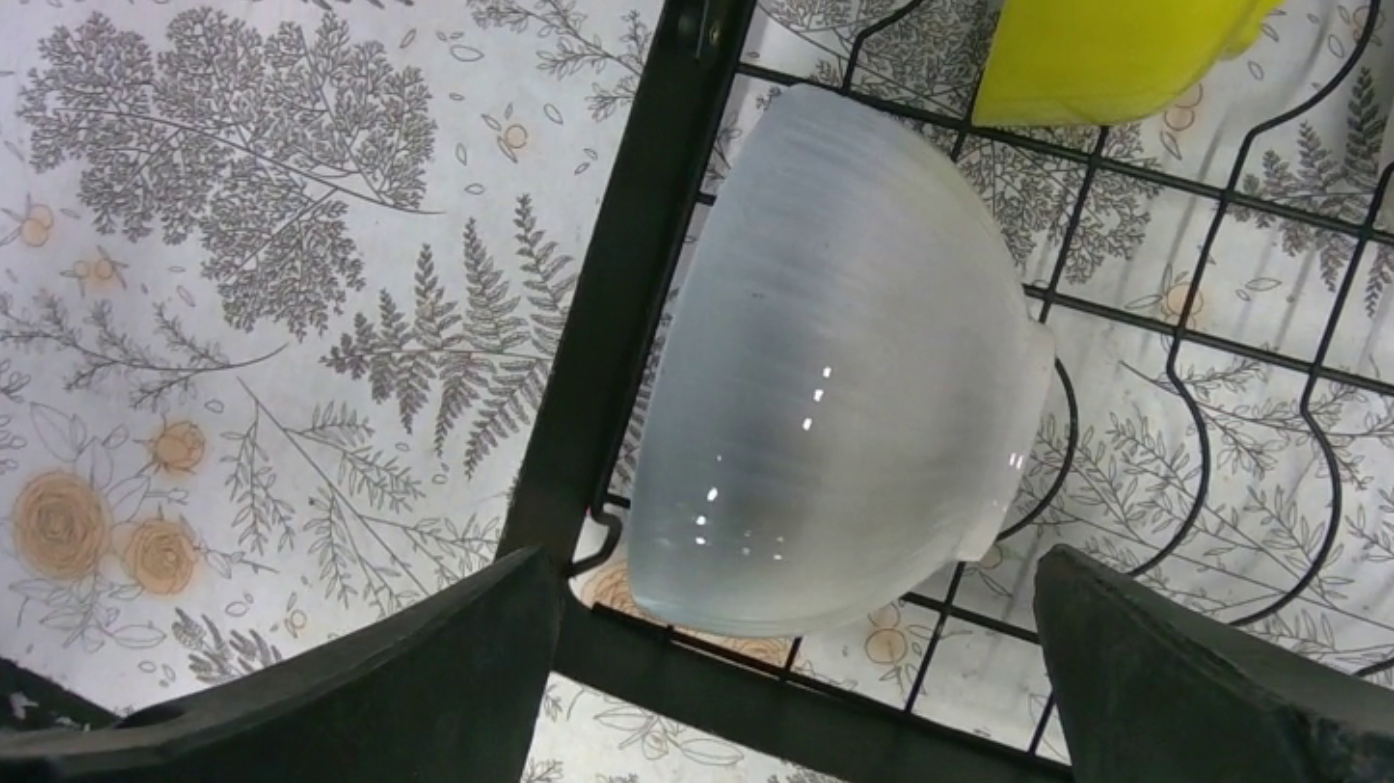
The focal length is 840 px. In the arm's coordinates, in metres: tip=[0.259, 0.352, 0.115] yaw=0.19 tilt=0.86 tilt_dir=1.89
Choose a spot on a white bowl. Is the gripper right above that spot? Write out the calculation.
White bowl: at (855, 361)
Where the gripper would land: (793, 565)
Gap right in the picture ≈ 0.012 m
Gap up in the picture ≈ 0.034 m
Picture right, in the arm's axes = (cos(yaw), sin(yaw)) = (cos(0.19), sin(0.19)) = (0.982, 0.189)
Picture up, in the arm's axes = (-sin(yaw), cos(yaw)) = (-0.189, 0.982)
Move = gap right × picture right + gap up × picture up = 0.012 × (0.982, 0.189) + 0.034 × (-0.189, 0.982) = (0.005, 0.036) m
New position = tip + move = (0.259, 0.352) + (0.005, 0.036) = (0.264, 0.388) m
Distance to move = √(0.005² + 0.036²) = 0.036 m
Lined up (within 0.02 m)? 0.036 ≥ 0.02, so no
